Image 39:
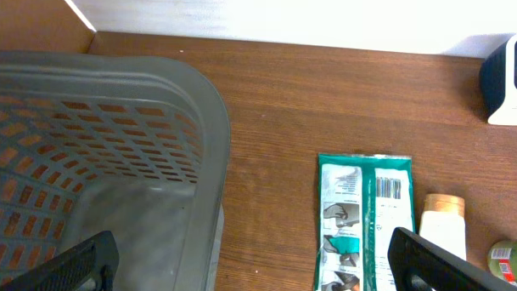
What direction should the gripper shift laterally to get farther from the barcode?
Left
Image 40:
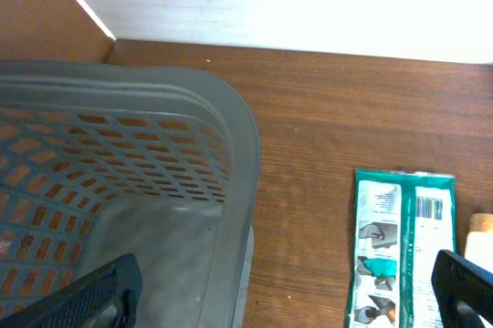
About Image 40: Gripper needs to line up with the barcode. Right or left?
Right
